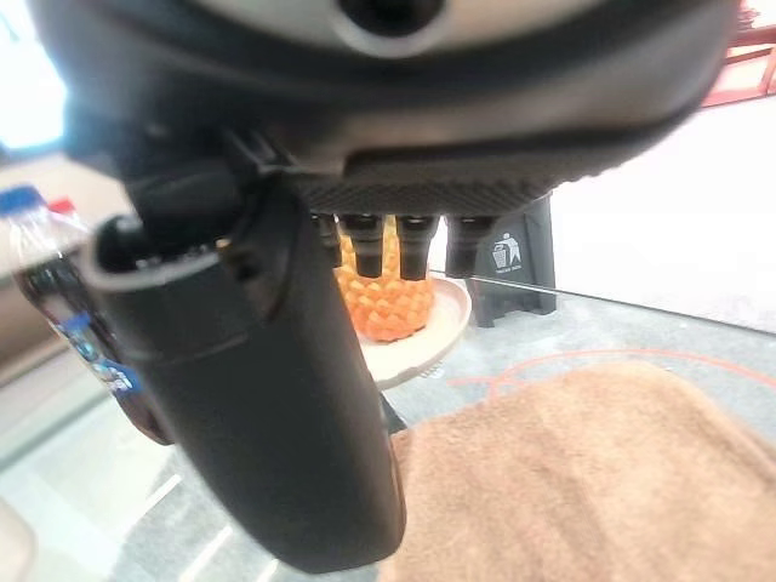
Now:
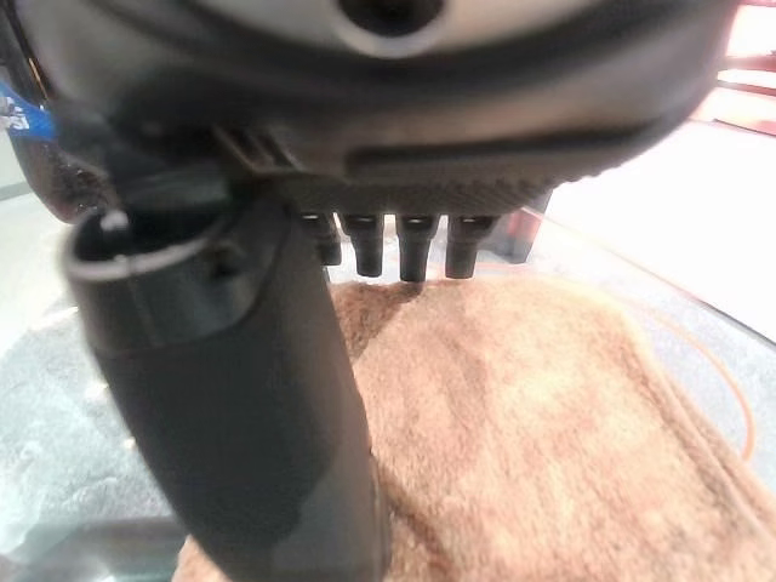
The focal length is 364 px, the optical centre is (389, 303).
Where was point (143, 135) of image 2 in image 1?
on the gripper
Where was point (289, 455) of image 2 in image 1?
on the gripper
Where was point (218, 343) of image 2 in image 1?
on the gripper
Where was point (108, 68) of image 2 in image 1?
on the gripper
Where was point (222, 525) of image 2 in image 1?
on the gripper
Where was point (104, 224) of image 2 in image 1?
on the gripper
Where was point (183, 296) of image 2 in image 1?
on the gripper
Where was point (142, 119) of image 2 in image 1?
on the gripper
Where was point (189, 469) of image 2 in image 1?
on the gripper
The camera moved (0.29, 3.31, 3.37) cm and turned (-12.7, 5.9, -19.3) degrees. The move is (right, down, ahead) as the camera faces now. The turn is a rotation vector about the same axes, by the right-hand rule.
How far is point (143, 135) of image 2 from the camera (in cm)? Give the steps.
In image 1: it moves with the camera, so can't triangulate
Depth ~ 4.7 cm
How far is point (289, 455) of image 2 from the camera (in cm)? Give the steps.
In image 1: it moves with the camera, so can't triangulate
Depth ~ 6.0 cm
